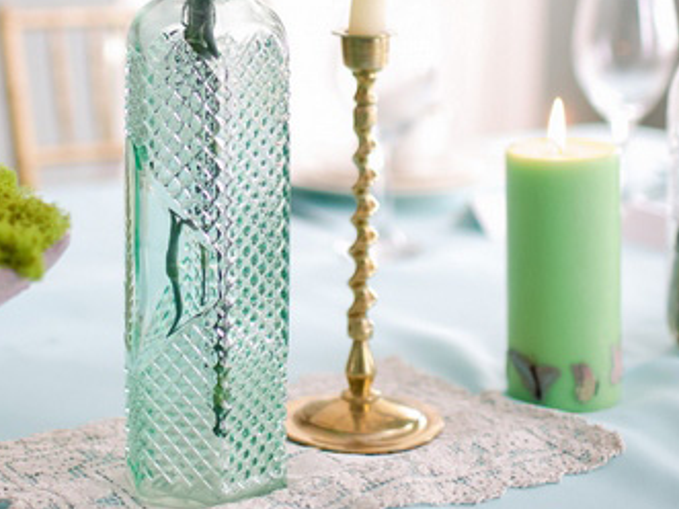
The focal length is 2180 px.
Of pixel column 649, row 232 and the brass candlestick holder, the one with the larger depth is pixel column 649, row 232.
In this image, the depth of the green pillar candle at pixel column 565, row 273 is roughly 117.3 cm.
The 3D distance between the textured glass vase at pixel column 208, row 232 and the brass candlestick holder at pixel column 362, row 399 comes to 17.1 cm.
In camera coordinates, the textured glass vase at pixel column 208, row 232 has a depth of 105.3 cm.
